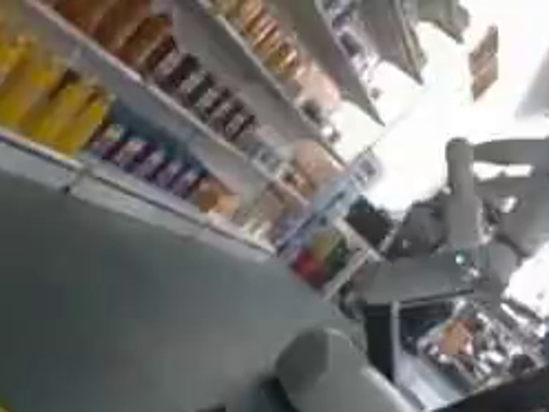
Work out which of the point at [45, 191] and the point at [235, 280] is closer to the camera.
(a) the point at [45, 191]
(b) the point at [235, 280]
a

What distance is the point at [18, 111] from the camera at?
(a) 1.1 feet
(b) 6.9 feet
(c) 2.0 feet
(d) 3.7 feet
b

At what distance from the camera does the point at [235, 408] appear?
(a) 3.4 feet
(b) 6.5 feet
b

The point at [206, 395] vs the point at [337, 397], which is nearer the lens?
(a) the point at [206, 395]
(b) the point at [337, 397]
a

